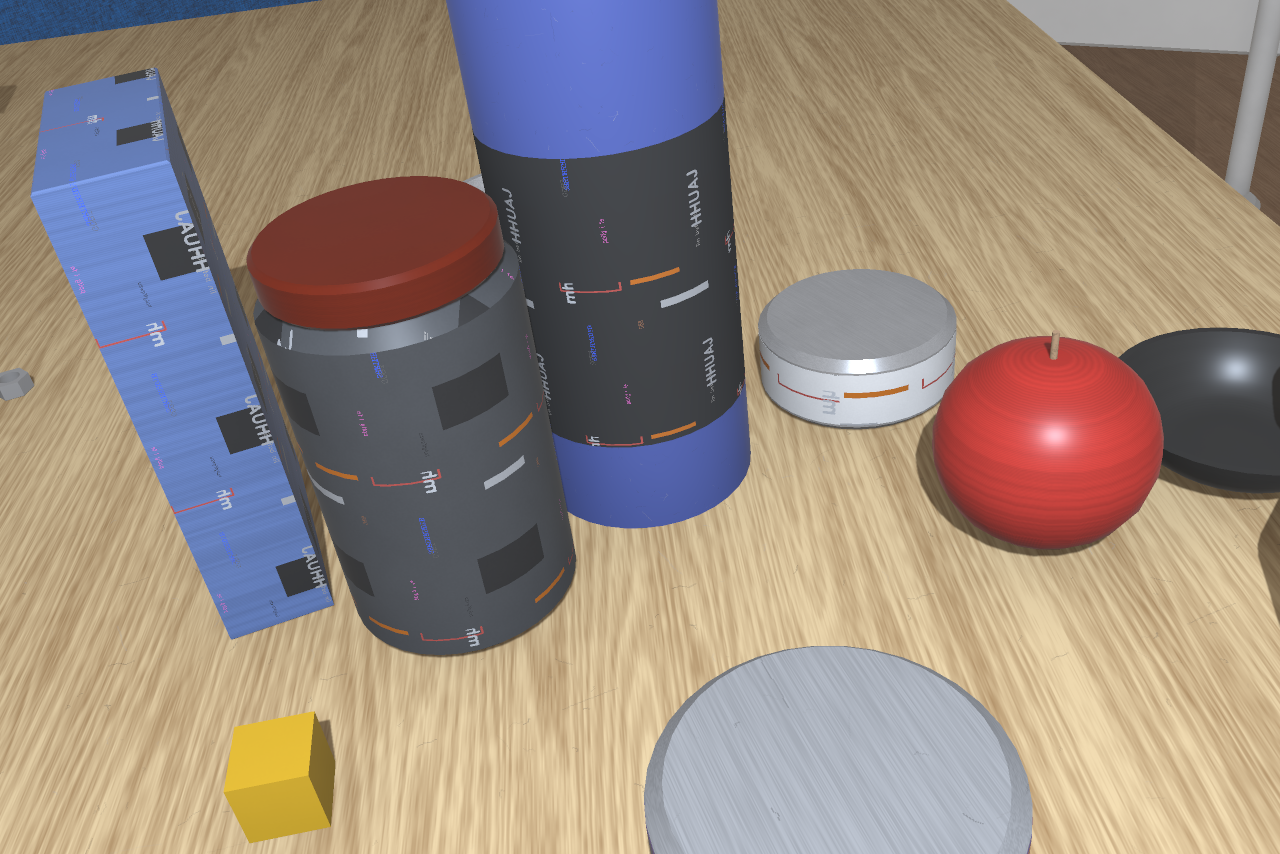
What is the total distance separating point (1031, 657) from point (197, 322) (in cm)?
29.0

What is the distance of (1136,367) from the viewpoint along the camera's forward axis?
47.1 centimetres

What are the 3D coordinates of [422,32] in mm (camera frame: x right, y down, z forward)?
(-196, -355, 1048)

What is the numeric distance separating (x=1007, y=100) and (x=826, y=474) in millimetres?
411

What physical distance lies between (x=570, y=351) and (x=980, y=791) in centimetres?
23.7

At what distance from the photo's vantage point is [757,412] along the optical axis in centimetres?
51.3

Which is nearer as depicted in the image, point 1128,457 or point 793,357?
point 1128,457

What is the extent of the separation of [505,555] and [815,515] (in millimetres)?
130

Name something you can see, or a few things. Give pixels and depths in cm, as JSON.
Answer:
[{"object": "can", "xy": [857, 348], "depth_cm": 48.1}, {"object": "cube", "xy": [280, 777], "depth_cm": 34.7}]

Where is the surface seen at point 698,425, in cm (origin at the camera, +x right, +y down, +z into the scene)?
(2.2, -0.1, 43.8)

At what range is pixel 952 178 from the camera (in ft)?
2.235

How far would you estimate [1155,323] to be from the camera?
534 millimetres

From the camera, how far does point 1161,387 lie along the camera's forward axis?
47.5 centimetres

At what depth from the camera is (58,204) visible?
333 millimetres

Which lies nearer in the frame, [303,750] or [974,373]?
[303,750]

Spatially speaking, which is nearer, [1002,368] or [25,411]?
[1002,368]

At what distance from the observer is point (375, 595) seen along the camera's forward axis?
39.9 cm

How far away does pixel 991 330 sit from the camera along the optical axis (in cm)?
54.5
